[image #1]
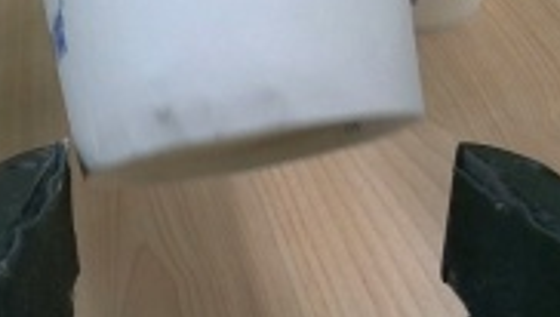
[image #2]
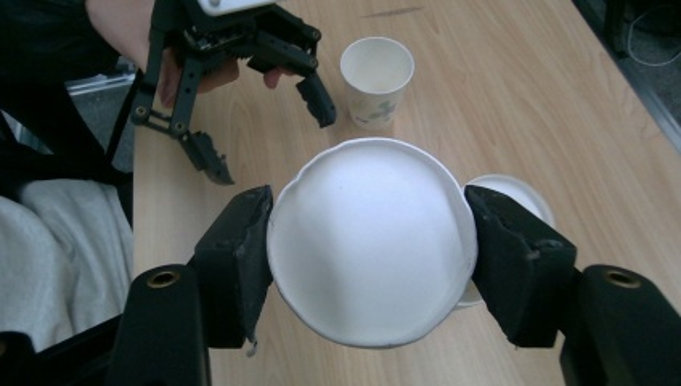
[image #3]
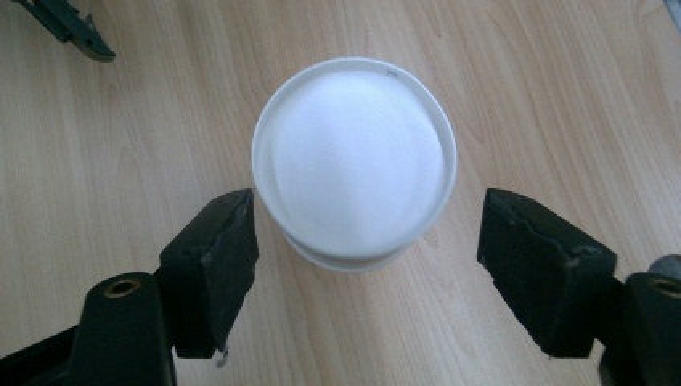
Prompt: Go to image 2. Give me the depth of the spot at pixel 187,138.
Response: 217 millimeters.

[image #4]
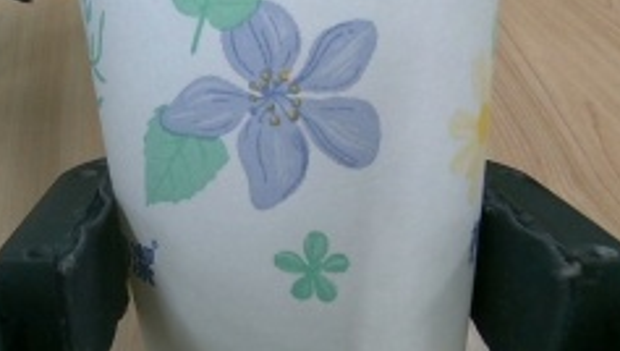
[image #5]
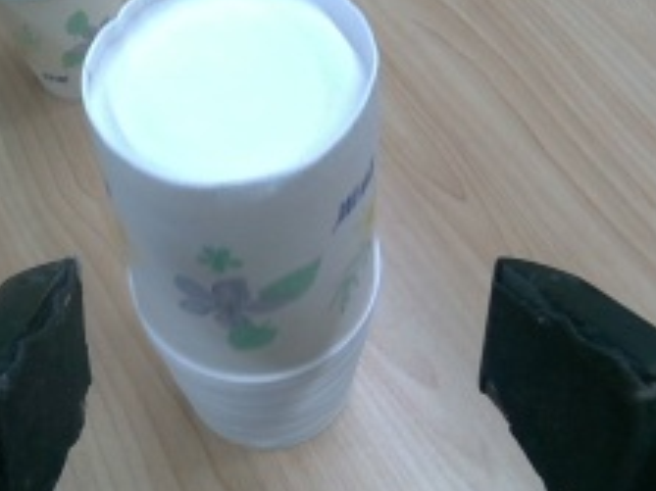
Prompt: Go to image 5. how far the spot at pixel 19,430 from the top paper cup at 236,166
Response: 59 millimeters.

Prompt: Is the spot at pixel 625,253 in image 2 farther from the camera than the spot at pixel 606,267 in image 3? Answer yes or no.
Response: Yes.

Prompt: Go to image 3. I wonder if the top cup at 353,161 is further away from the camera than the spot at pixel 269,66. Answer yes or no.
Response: No.

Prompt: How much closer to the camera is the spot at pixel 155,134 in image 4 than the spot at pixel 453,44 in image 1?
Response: 239 millimeters.

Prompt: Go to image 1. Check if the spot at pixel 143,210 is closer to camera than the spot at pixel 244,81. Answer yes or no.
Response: No.

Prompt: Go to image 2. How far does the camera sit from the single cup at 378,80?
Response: 398 millimeters.

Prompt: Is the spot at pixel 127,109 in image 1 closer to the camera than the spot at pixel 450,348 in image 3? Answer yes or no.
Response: Yes.

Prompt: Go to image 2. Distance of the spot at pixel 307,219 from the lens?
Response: 88 millimeters.

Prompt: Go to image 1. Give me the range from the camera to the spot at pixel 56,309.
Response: 82 millimeters.

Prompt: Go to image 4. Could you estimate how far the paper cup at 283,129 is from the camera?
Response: 67 millimeters.

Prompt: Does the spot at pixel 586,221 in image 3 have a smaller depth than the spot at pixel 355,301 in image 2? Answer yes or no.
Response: No.

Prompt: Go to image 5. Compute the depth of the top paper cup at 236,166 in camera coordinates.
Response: 110 millimeters.

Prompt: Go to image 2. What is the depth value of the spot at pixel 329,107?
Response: 268 millimeters.

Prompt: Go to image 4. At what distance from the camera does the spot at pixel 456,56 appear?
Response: 70 millimeters.

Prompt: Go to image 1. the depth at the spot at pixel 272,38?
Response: 86 millimeters.

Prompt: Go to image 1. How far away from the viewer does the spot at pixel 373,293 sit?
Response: 231 millimeters.

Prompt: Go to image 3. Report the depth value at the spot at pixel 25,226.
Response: 284 millimeters.

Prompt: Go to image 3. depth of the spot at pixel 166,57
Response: 302 millimeters.

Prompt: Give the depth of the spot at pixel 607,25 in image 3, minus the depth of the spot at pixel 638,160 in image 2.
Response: -89 millimeters.

